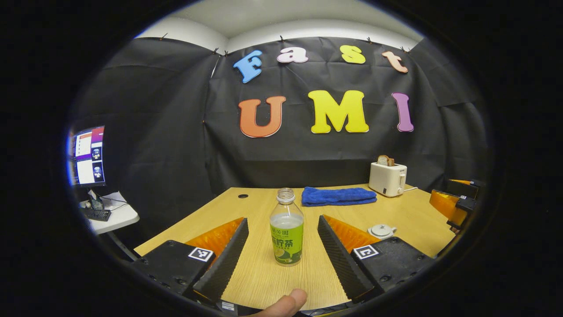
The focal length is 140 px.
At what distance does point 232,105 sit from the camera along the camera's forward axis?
0.873m

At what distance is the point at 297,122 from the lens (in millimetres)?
828

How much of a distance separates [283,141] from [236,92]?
0.552 metres

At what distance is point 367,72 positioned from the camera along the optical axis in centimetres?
75.5

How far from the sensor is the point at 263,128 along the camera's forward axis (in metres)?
0.855

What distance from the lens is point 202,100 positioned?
2.755 feet

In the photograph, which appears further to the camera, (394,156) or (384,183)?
(394,156)

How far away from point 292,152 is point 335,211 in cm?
47.1

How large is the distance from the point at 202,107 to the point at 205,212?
0.820 m

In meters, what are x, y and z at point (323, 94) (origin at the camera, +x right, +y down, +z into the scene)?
(0.269, -0.496, 0.791)

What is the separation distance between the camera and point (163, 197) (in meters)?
0.545

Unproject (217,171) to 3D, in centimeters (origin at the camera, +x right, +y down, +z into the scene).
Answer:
(-43.2, 7.0, 87.7)

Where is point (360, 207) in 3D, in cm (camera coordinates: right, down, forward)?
(32.6, 21.4, 49.3)

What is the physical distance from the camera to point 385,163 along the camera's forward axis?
61.8 centimetres

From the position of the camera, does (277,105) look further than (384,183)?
Yes

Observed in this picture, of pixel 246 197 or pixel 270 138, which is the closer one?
pixel 246 197

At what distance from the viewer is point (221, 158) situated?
88.9 cm

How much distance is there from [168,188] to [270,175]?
0.629 metres

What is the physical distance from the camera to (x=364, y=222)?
373 millimetres

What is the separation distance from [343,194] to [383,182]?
266 mm
